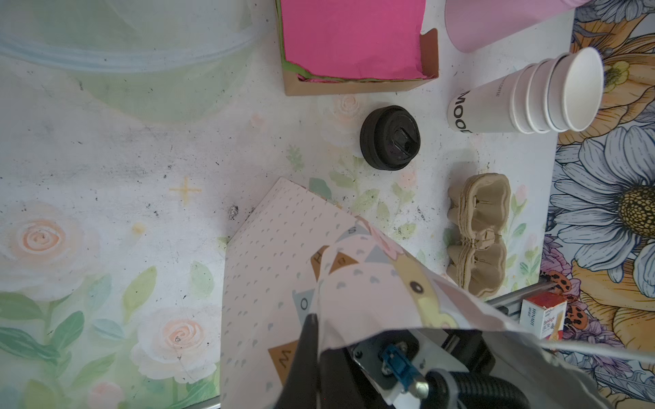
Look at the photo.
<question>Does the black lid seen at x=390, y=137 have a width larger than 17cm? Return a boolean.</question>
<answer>False</answer>
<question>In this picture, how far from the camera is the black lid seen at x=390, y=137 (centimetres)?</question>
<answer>32.8cm</answer>
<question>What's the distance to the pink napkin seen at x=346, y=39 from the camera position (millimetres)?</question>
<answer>279mm</answer>
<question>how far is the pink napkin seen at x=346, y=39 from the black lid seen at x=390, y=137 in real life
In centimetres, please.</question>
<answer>13.0cm</answer>
